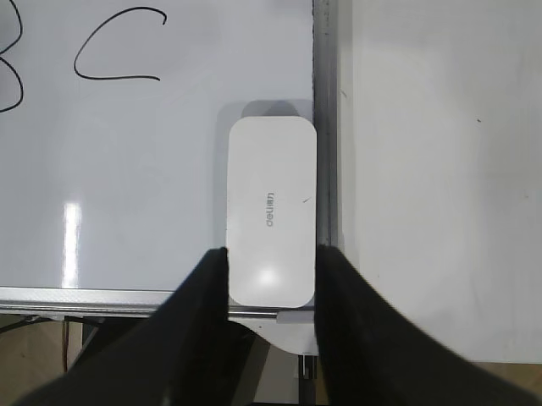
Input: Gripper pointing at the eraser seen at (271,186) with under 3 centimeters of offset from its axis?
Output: no
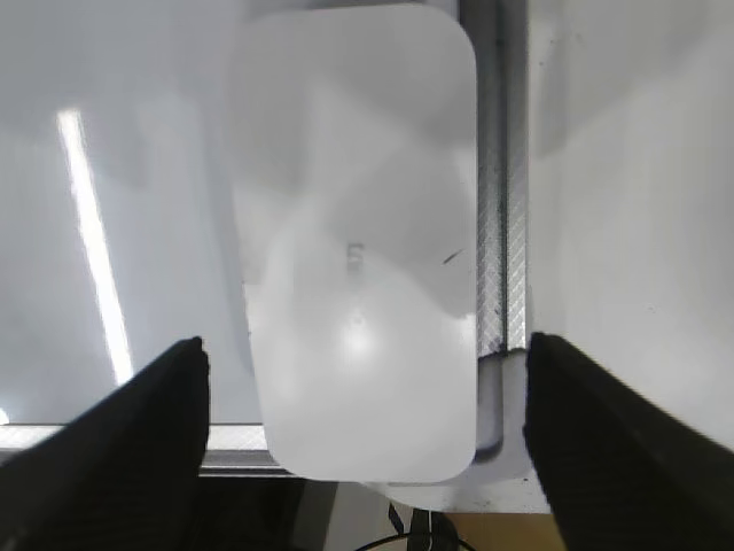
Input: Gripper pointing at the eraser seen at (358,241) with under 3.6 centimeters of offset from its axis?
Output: yes
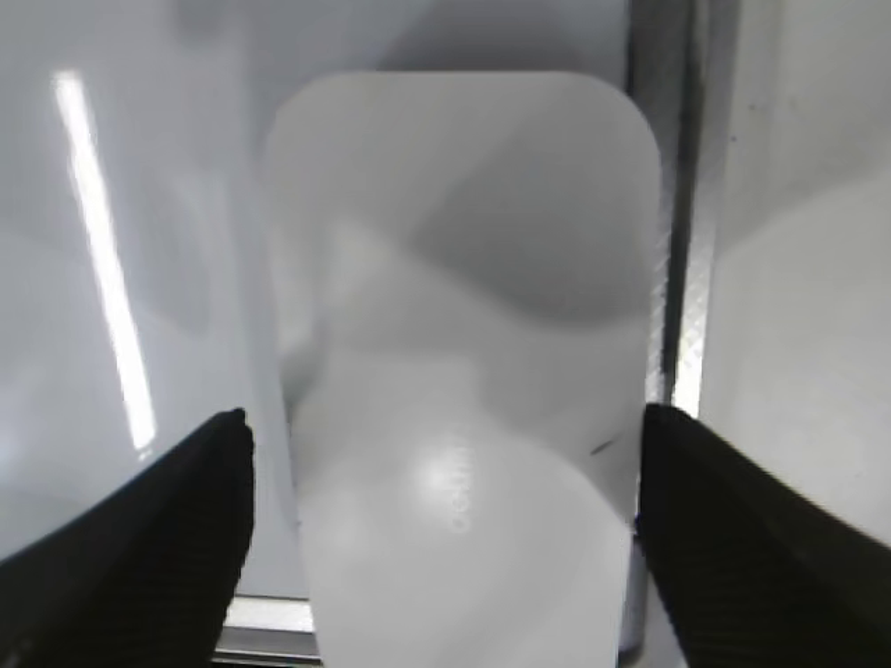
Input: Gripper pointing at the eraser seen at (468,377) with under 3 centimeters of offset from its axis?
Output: yes
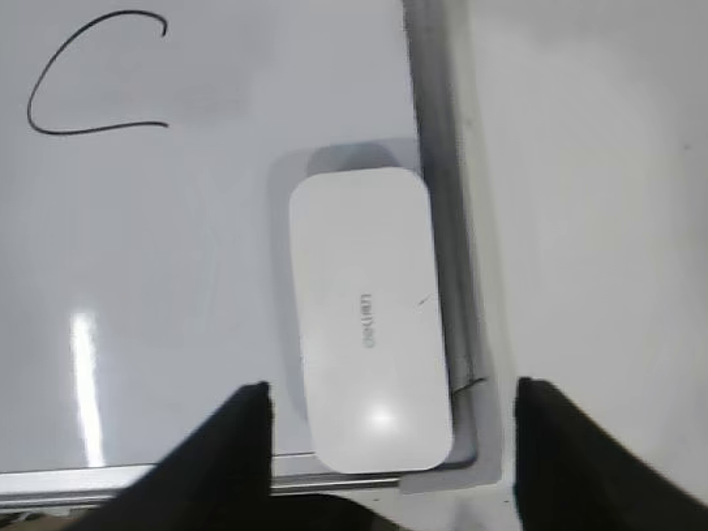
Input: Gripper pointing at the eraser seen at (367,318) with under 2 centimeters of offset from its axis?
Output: no
